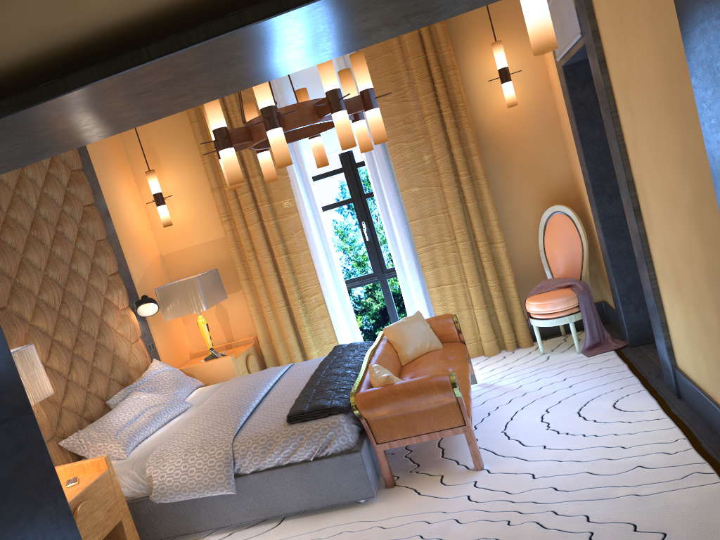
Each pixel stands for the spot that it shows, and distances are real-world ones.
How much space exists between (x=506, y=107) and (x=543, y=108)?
0.30 meters

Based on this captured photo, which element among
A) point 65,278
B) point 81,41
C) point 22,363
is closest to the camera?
point 81,41

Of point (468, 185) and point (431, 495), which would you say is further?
point (468, 185)

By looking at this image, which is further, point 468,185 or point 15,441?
point 468,185

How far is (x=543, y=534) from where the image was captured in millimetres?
2791

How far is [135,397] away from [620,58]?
12.6ft

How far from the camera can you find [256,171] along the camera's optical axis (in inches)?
220

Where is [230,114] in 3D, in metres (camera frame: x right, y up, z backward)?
(-1.15, 1.49, -5.53)

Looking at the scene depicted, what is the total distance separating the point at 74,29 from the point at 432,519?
2.72 m

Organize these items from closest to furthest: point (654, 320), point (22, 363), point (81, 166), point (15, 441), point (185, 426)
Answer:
1. point (15, 441)
2. point (22, 363)
3. point (654, 320)
4. point (185, 426)
5. point (81, 166)

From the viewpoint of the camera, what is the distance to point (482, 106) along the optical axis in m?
5.38

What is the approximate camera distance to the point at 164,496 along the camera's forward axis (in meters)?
3.59

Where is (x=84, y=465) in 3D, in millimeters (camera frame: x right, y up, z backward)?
(-1554, -1028, -3519)

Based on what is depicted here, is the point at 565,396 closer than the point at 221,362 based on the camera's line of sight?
Yes

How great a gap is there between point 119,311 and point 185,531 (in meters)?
2.05

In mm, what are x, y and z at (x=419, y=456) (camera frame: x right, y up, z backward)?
(376, -1100, -3950)

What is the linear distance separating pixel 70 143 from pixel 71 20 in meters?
0.79

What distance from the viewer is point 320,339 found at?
5848 millimetres

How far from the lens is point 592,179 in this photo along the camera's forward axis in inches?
180

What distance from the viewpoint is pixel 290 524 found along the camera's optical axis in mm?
3575

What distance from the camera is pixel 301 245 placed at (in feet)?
18.7

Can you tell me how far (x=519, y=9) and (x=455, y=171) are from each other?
55.9 inches

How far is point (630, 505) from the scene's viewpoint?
2811 mm
